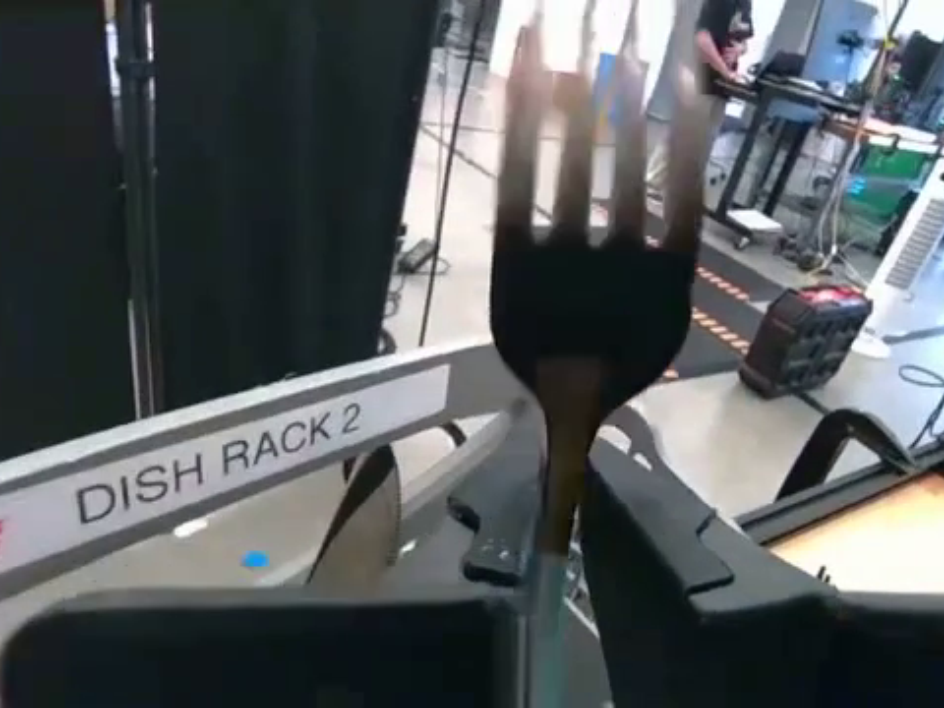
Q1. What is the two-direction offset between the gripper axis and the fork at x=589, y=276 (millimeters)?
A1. 1 mm right, 36 mm up.

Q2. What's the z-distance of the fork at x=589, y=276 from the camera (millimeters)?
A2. 88 mm.

